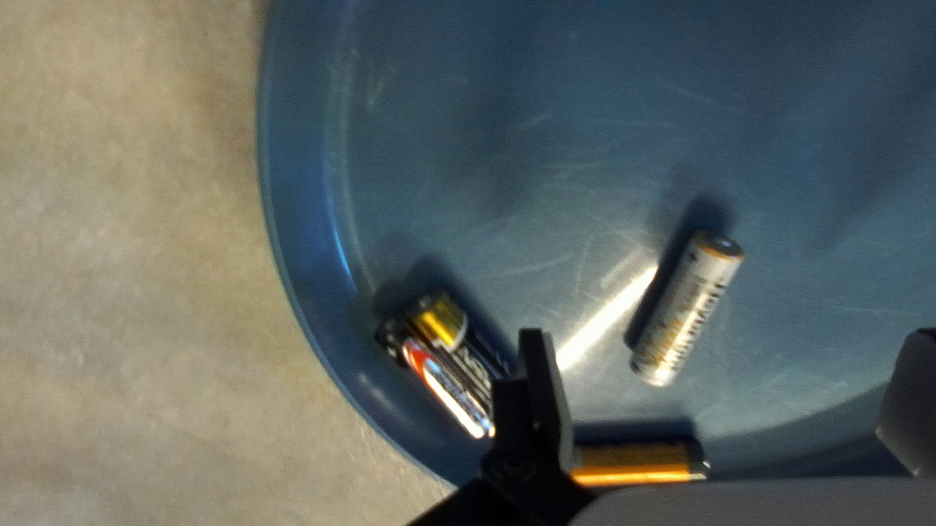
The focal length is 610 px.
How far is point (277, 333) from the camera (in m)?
0.21
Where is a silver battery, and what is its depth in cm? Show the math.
Location: (683, 309)
Edge pixels: (643, 379), (724, 236)
Span in the image = sqrt((724 - 643)**2 + (379 - 236)**2) = 164 px
True span ~ 4.9 cm
Distance = focal length * true span / span in the image = 610 * 4.9 / 164 = 18.2 cm
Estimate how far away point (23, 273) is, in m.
0.20
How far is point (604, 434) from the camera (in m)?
0.22
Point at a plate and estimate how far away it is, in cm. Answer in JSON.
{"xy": [500, 126], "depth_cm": 16.1}
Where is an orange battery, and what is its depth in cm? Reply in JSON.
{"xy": [640, 462], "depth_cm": 21.5}
